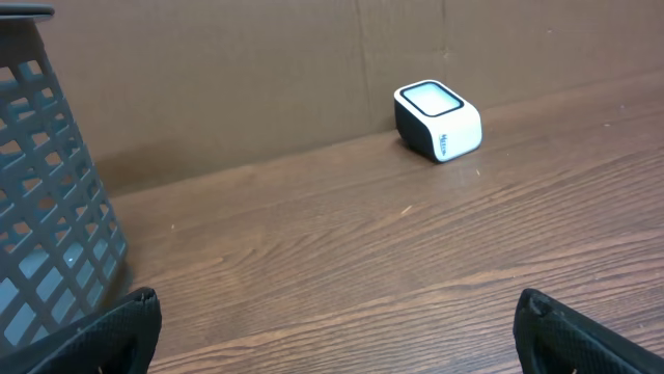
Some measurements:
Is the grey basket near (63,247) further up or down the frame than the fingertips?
Up.
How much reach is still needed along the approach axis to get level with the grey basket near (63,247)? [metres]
0.155 m.
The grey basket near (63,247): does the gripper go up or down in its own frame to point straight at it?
Down.
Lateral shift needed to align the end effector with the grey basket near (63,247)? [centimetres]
22.5 cm left.
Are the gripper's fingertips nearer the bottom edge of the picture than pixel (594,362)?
No.
